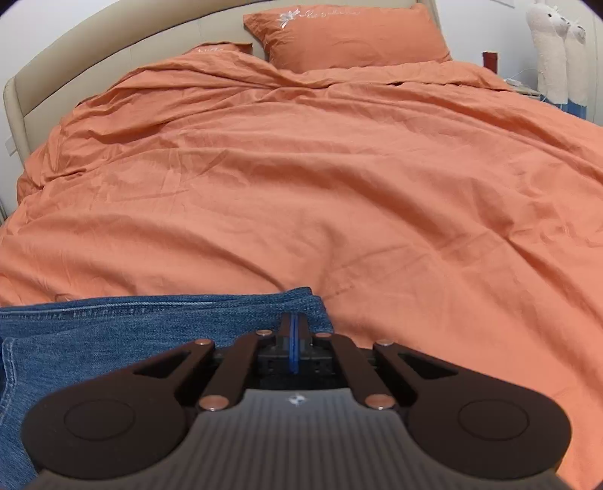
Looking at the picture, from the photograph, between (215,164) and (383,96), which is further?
(383,96)

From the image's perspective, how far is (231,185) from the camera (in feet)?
0.862

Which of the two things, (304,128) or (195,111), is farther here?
(195,111)

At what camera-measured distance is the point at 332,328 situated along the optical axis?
138mm

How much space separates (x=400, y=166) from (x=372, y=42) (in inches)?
27.59

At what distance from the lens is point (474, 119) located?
0.283m

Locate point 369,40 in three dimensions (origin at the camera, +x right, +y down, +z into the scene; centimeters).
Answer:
(21.1, -62.0, 63.4)

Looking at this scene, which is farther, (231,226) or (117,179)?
(117,179)

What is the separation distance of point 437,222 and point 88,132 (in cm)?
79.3

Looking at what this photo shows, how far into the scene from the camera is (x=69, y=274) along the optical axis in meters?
0.211

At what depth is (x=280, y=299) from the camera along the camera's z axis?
0.150m

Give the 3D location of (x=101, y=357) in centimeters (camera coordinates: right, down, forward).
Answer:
(-12.7, 6.8, 14.2)

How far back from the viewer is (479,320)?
0.115 m

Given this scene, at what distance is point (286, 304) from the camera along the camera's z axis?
142mm

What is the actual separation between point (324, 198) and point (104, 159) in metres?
0.592

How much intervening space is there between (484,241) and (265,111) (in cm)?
42.3

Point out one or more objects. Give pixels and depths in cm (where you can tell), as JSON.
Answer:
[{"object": "small dark-red container", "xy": [490, 60], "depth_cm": 85.4}, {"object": "pillow", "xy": [347, 34], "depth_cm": 63.1}, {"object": "beige padded headboard", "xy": [75, 52]}]

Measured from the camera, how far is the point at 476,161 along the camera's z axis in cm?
21.4
